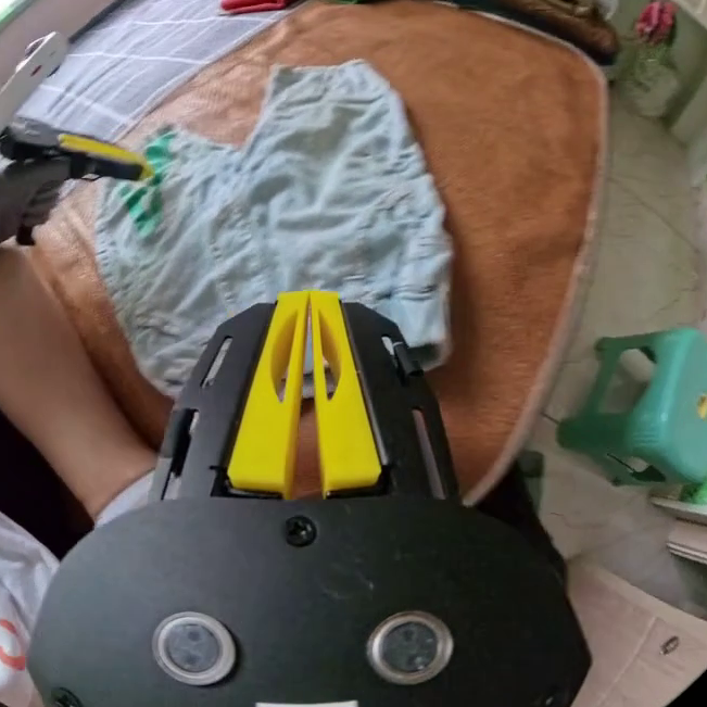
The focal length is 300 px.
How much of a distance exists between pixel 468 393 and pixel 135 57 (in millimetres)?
1022

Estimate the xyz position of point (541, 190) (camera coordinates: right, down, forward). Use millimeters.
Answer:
(213, -168, 270)

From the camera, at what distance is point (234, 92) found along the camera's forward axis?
1.076 ft

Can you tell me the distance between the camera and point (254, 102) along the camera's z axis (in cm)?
32.0

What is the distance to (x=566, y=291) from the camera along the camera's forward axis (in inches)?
10.10

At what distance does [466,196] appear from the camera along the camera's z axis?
0.271 metres

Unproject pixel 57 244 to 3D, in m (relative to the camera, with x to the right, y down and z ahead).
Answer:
(-0.425, -0.137, 0.285)

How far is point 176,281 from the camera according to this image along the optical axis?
0.260 meters

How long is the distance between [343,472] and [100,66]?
1146mm

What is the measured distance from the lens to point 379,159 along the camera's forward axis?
0.275 metres

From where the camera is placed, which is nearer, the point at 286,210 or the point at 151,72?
the point at 286,210

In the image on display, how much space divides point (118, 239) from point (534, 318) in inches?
18.24

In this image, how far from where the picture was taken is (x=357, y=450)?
7.0 centimetres

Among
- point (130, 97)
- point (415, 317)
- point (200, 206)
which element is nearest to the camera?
point (415, 317)

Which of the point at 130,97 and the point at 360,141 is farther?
the point at 130,97

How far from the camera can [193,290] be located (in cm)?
25.7

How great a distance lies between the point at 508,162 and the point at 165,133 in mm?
477

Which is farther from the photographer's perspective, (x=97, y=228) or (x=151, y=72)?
(x=151, y=72)

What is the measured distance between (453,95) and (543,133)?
0.132m

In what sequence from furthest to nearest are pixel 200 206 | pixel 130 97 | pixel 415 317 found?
pixel 130 97
pixel 200 206
pixel 415 317

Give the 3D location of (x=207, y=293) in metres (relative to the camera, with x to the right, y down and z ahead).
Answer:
(-0.134, -0.052, 0.255)

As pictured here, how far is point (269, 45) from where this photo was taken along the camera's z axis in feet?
1.155

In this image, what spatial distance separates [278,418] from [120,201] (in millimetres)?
423
